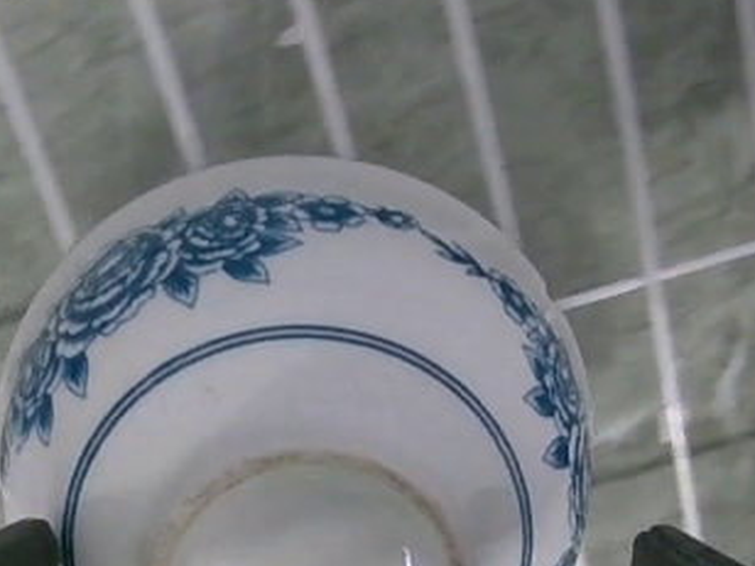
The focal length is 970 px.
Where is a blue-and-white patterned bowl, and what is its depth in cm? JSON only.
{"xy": [295, 393], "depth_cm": 14.0}
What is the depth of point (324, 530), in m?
0.141
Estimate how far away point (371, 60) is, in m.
0.215
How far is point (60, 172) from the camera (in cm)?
21.6
